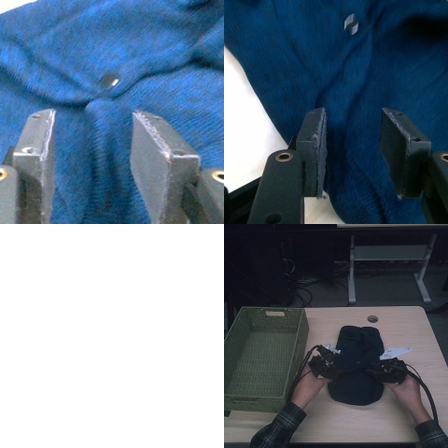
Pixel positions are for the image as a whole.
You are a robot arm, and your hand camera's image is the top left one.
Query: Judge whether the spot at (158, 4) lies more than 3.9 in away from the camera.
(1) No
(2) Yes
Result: (2)
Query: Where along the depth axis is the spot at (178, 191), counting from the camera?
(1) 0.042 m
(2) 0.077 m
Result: (2)
